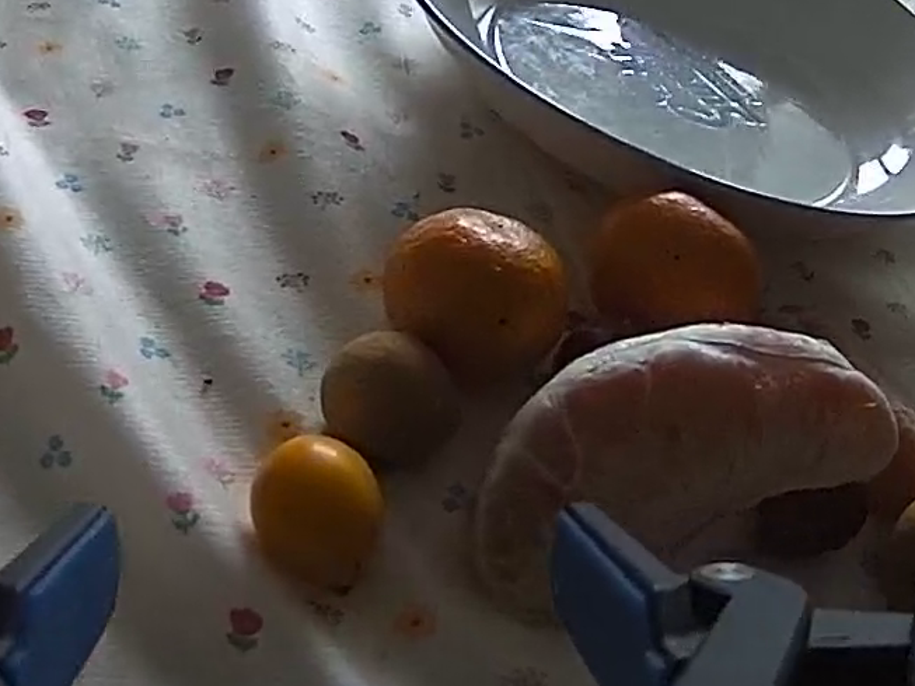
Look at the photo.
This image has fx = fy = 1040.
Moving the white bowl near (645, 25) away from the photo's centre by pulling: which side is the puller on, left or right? Right.
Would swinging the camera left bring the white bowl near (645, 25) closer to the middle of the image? No.
